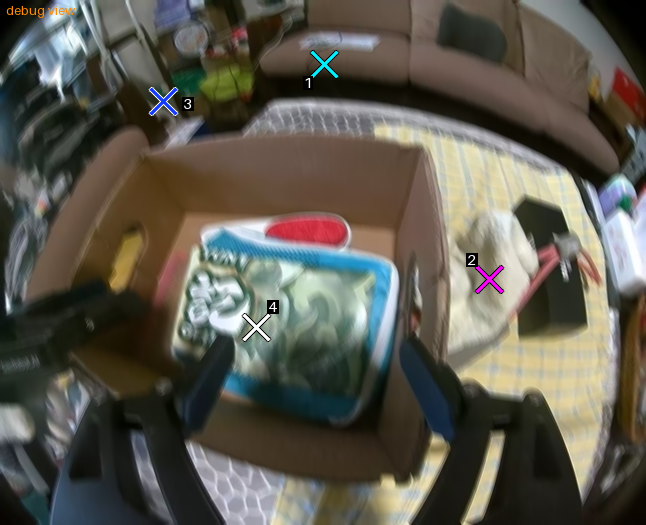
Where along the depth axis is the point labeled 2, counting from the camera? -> 19.2 centimeters
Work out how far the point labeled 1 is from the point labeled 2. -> 95.2 centimeters
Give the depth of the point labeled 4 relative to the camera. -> 23.0 centimeters
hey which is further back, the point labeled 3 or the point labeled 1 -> the point labeled 3
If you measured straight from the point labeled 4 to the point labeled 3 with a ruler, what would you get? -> 135.6 centimeters
